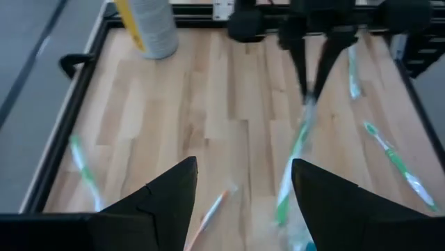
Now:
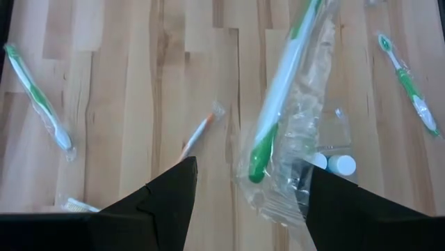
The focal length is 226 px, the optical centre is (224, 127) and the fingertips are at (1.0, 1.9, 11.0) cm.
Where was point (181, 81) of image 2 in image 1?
[201, 161]
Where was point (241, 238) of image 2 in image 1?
out of view
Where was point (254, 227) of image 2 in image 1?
out of view
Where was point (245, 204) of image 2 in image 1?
out of view
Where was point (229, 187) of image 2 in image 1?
out of view
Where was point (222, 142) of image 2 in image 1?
[236, 217]
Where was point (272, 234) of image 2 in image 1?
out of view
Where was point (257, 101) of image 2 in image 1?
[266, 178]
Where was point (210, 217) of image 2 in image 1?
out of view
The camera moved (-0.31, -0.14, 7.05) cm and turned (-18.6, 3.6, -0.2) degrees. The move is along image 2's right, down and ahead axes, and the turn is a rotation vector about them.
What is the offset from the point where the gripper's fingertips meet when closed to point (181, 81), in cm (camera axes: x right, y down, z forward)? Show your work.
Match in image 1: (201, 161)
Lens distortion: small
Corrected for the turn = (201, 161) rotated by (18.6, -3.6, 0.2) degrees = (186, 87)
Parallax in y = 87 − 81 = 6 px, too small to triangulate
Depth ≈ 35.1 cm
Right of the camera ≈ -6.7 cm
Down from the camera ≈ -7.3 cm
Offset = (right, down, depth) − fingertips = (-6.7, -7.3, 35.1) − (1.0, 1.9, 11.0) = (-7.7, -9.2, 24.1) cm
Between the fingers? no
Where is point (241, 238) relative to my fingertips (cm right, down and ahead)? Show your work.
Match in image 1: out of view, so can't triangulate
Depth ≈ 31.9 cm
Right of the camera = (x − centre x) × depth ÷ focal length = (241 − 224) × 31.9 ÷ 226 = 2.4 cm
Down from the camera = (y − centre y) × depth ÷ focal length = (238 − 127) × 31.9 ÷ 226 = 15.7 cm
Offset = (right, down, depth) − fingertips = (2.4, 15.7, 31.9) − (1.0, 1.9, 11.0) = (1.4, 13.8, 20.9) cm
Between the fingers? no
